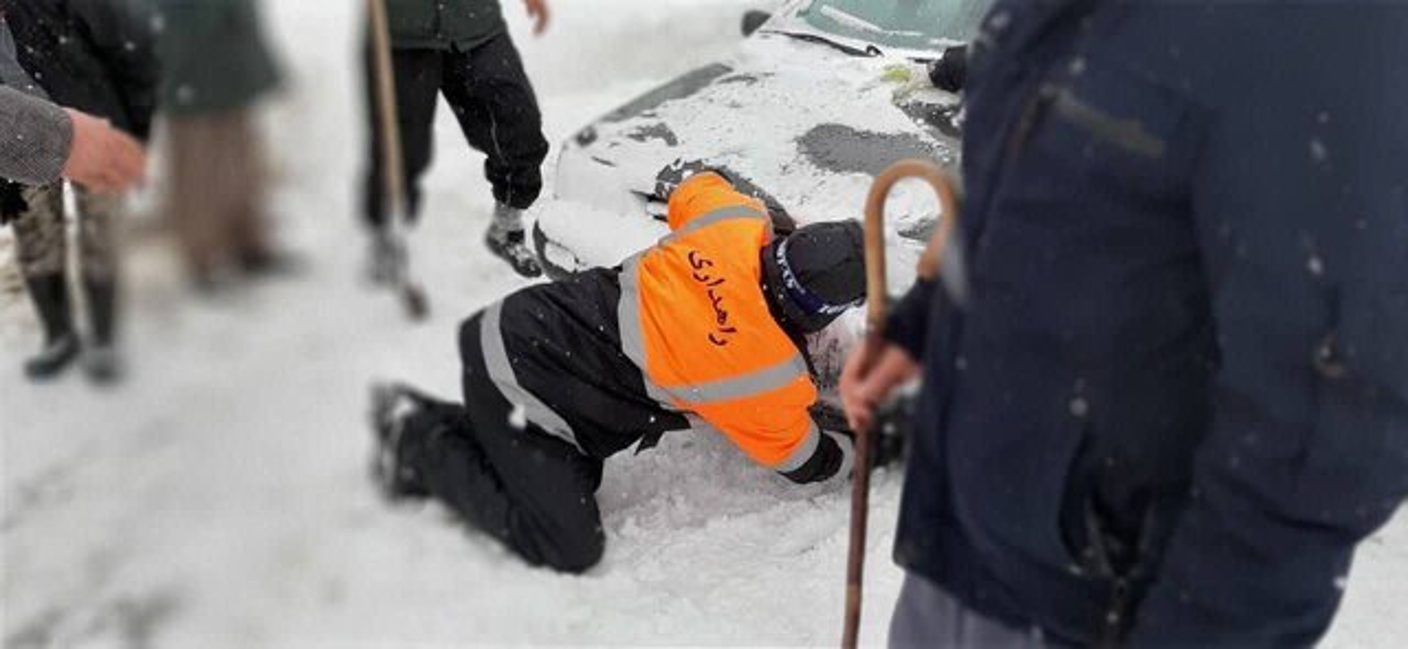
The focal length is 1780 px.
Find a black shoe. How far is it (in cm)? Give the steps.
Location: (394, 441)
Edge pixels: (392, 383), (397, 498)
Size in pixels = sqrt((397 - 392)**2 + (498 - 383)**2) = 115 px
Real size ~ 26.5 cm
Depth = focal length * real size / size in pixels = 1780 * 26.5 / 115 = 410.2 cm
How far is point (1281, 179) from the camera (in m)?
4.364
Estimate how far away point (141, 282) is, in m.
3.839
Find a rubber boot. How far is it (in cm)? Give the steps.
Location: (102, 333)
Edge pixels: (100, 280), (104, 381)
Size in pixels = sqrt((104 - 100)**2 + (381 - 280)**2) = 101 px
Real size ~ 22.3 cm
Depth = focal length * real size / size in pixels = 1780 * 22.3 / 101 = 393.0 cm
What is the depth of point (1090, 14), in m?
4.524
